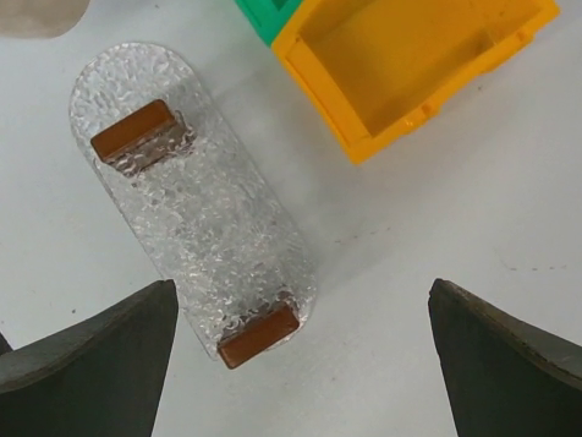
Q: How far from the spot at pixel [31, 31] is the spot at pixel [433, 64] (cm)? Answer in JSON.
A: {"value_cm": 31.5}
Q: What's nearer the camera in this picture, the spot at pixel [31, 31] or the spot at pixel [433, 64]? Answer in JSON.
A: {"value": "spot at pixel [31, 31]"}
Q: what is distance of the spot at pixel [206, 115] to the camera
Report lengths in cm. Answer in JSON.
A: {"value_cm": 42.7}
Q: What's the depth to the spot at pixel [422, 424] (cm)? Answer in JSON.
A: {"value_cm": 41.0}
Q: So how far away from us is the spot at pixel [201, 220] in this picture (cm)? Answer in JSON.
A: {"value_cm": 42.0}
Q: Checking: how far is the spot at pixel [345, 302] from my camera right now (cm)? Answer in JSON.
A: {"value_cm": 41.7}
